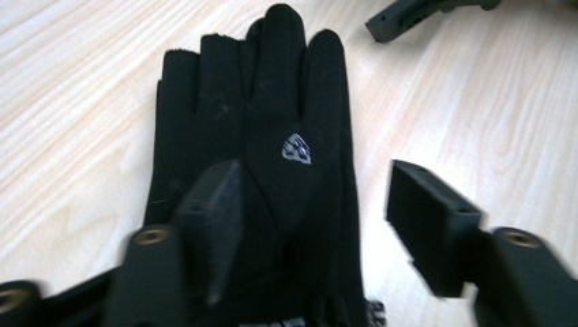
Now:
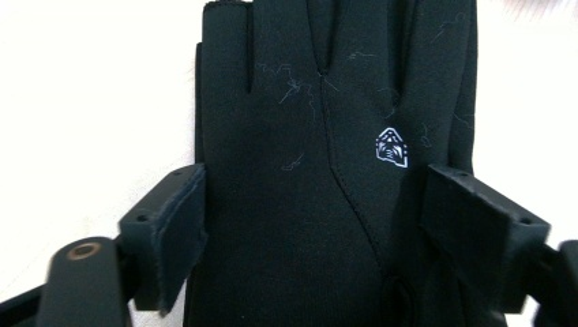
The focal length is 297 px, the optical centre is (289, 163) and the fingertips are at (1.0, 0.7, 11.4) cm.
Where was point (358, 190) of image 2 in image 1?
[265, 179]
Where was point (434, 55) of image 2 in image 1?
[322, 90]
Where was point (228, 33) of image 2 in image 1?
[182, 72]
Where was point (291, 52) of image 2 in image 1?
[225, 87]
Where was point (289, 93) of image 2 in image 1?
[221, 114]
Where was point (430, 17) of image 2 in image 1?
[317, 67]
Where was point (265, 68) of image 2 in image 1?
[205, 97]
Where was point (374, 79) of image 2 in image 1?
[282, 105]
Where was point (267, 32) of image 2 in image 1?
[209, 73]
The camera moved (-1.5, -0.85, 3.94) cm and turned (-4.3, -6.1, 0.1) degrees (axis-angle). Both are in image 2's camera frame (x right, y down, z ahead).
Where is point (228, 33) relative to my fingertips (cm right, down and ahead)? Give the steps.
Match in image 1: (182, 72)
Lens distortion: small
Corrected for the turn = (182, 72) rotated by (4.3, 6.1, -0.1) degrees = (214, 51)
Disparity in y = 51 − 33 = 18 px
Pixels from centre = 51 − 163 = -112 px
Depth = (focal length × move down − pixels from centre × move ahead) / disparity = (297 × (-0.85) − (-112) × 3.94) / 18 = (-252.45 − (-441.28)) / 18 = 188.83 / 18 = 10.5 cm
Right of the camera = (x − centre x) × depth / focal length = (228 − 289) × 10.5 / 297 = -2.2 cm
Down from the camera = (y − centre y) × depth / focal length = (33 − 163) × 10.5 / 297 = -4.6 cm
From the fingertips = (right, down, depth) − fingertips = (-2.2, -4.6, 10.5) − (1.0, 0.7, 11.4) = (-3.2, -5.3, -0.9) cm
Between the fingers? no
